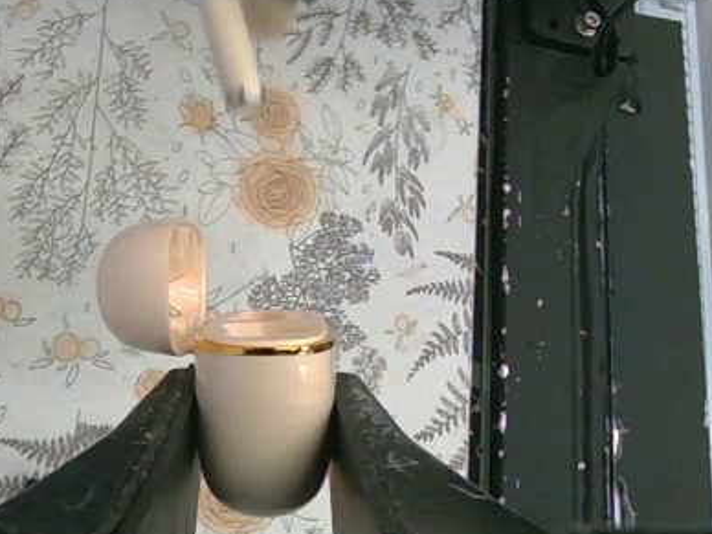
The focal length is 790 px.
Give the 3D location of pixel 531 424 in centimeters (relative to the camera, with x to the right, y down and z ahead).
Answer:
(8.7, 8.0, 40.5)

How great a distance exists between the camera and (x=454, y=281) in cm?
41.4

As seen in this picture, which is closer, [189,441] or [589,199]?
[189,441]

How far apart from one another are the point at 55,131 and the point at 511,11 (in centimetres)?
26.7

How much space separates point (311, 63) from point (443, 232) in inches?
4.46

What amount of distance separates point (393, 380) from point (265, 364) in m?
0.279

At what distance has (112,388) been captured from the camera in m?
0.344

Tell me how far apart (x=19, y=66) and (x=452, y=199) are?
0.751 feet

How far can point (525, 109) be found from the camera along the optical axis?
457 mm

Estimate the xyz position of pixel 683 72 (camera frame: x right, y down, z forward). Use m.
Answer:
(0.195, -0.116, 0.498)

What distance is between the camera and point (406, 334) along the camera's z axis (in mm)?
397

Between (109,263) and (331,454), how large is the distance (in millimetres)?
47

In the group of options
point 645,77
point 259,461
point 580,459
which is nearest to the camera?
point 259,461

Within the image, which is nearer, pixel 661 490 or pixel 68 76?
pixel 68 76

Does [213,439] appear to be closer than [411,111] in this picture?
Yes

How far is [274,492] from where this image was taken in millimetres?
118

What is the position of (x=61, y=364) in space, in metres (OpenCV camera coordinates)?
(-0.132, 0.043, 0.339)

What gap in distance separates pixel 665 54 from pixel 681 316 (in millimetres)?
163

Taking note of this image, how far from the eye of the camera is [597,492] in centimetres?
40.5

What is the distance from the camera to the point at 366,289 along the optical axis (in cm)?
39.7

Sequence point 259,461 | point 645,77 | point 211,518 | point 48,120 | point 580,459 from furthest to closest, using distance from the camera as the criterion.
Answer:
point 645,77, point 580,459, point 48,120, point 211,518, point 259,461

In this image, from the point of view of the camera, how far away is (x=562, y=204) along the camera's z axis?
17.60 inches

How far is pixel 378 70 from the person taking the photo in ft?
1.425
